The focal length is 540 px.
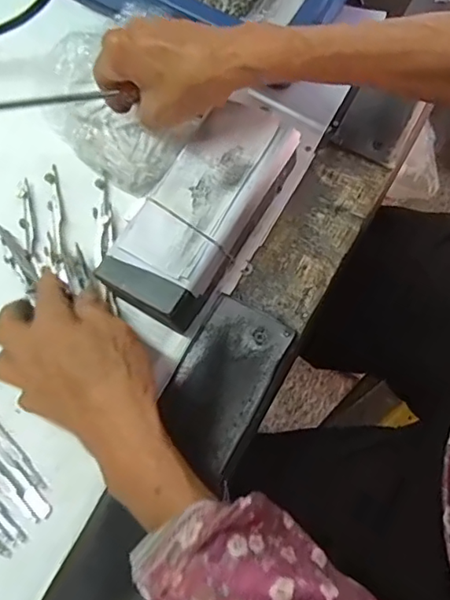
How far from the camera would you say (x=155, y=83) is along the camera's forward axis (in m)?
0.31

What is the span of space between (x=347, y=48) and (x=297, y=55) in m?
0.03

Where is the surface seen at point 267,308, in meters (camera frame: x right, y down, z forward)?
(0.031, 0.005, 0.362)

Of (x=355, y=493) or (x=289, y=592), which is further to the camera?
(x=355, y=493)

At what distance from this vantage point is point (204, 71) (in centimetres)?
29.8

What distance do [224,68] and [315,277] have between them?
0.488 ft

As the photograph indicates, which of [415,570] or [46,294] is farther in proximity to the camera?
[415,570]

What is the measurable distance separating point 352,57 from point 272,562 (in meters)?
0.27

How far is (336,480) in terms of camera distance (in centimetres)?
49.0

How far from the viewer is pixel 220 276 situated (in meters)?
0.37

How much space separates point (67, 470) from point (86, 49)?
0.30 meters

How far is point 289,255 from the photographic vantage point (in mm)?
372

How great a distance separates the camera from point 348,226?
0.37 metres

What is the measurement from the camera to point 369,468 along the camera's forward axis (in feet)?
1.64

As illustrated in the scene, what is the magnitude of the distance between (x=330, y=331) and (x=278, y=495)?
0.645 ft

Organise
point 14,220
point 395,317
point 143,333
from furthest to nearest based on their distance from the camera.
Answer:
point 395,317, point 14,220, point 143,333

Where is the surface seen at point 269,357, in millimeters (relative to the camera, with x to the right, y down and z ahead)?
(30, 35, 341)

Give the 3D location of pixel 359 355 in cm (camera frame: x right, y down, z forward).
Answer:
(15.1, 5.9, 59.0)

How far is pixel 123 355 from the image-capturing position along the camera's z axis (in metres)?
0.29

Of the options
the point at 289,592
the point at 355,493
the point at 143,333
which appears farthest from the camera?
the point at 355,493

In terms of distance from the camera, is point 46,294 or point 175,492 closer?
point 175,492

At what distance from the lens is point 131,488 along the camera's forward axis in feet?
0.89

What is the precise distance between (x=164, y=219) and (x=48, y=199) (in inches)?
4.63
